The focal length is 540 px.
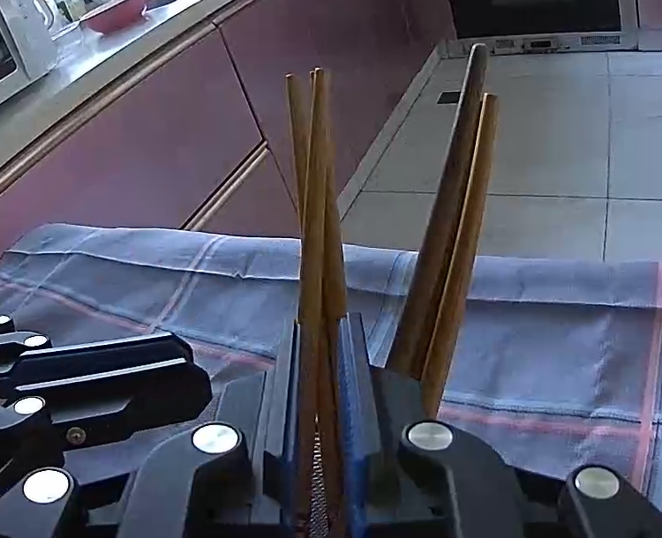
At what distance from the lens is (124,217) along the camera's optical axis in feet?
2.982

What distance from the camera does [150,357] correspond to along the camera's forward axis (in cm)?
14.7

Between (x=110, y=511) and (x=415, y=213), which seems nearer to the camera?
(x=110, y=511)

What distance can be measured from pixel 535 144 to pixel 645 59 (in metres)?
0.775

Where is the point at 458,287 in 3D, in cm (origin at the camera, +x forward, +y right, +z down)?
(13.7, 3.3, 0.5)

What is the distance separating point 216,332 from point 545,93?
74.12 inches

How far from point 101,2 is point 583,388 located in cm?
153.3

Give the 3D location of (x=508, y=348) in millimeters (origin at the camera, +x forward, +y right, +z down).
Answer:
(282, 96, 45)

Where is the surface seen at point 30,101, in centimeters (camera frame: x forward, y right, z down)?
(77.4, -50.4, -26.8)

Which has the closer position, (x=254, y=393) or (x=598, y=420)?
(x=254, y=393)

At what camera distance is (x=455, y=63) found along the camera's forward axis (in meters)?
2.257

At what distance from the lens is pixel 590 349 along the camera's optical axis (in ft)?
0.849

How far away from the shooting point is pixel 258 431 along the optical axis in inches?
3.31

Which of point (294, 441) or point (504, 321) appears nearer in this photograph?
point (294, 441)

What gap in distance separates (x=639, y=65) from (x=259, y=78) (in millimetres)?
1578

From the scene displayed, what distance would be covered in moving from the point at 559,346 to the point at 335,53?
1439mm

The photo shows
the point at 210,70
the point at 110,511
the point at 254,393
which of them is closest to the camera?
the point at 110,511

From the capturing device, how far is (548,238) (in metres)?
1.343

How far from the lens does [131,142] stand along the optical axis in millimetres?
902

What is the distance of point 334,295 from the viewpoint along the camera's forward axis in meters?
0.135

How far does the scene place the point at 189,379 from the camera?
13.7 centimetres

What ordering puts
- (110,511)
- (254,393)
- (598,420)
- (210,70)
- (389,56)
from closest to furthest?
(110,511) → (254,393) → (598,420) → (210,70) → (389,56)

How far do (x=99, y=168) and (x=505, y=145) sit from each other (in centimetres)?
132.0
